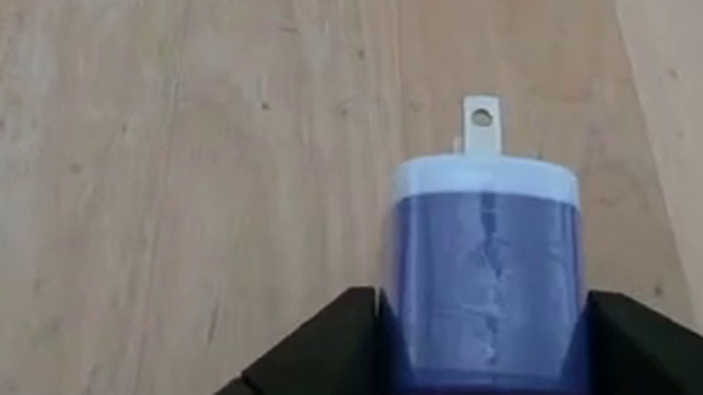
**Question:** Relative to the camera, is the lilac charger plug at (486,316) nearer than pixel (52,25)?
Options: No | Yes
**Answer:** Yes

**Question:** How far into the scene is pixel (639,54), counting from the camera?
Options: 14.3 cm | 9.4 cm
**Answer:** 14.3 cm

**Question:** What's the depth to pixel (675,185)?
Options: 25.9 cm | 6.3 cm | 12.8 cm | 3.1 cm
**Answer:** 12.8 cm

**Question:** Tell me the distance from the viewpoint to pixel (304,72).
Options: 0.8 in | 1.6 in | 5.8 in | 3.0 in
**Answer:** 5.8 in

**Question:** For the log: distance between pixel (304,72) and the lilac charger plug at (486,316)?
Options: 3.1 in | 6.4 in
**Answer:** 3.1 in

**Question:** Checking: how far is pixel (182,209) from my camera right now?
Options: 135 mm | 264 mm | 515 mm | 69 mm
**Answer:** 135 mm

